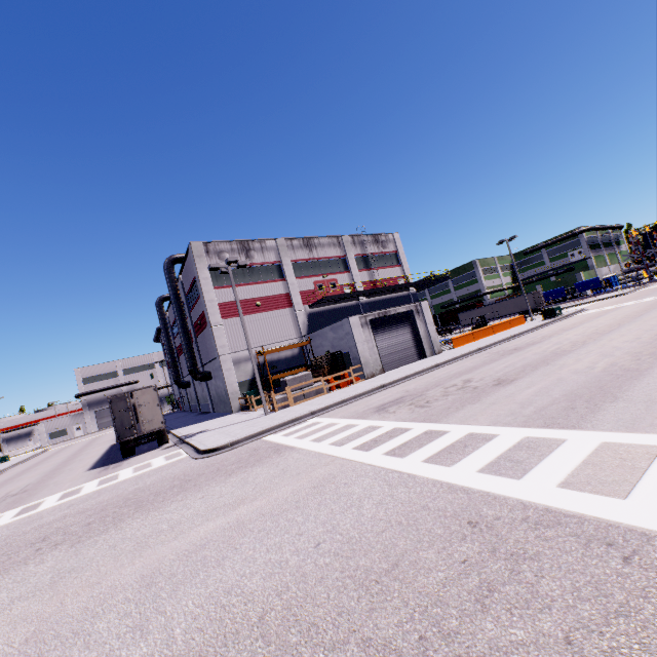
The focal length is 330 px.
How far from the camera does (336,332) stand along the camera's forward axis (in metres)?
26.9

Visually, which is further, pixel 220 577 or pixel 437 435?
pixel 437 435

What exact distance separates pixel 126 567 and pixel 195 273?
25.2 m

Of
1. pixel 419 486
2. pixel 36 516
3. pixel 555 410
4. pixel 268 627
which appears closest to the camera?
pixel 268 627

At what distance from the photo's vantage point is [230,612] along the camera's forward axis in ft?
14.0

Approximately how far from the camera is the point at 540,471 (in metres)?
5.56

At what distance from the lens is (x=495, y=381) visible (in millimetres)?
13336

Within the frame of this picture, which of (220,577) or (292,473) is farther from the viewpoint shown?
(292,473)

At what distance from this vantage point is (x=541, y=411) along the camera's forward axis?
27.7 ft

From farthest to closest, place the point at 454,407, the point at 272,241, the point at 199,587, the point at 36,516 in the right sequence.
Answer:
the point at 272,241, the point at 36,516, the point at 454,407, the point at 199,587

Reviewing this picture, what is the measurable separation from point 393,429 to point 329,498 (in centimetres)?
424

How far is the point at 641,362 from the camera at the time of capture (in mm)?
10250

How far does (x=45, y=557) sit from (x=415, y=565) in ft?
29.7

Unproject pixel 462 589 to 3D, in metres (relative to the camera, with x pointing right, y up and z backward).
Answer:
(1.47, -2.86, -3.60)

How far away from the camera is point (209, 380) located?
31922 mm

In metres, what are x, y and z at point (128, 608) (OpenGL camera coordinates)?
(-3.01, -4.21, -4.95)

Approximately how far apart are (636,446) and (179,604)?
25.1ft

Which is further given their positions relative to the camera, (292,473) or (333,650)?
(292,473)

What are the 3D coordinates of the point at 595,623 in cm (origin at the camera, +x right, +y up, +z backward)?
(232, -257, -286)

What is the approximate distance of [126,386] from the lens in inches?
3127

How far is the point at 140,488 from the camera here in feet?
39.6

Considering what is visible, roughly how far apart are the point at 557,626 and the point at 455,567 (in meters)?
1.18

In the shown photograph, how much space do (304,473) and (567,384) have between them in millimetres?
8413
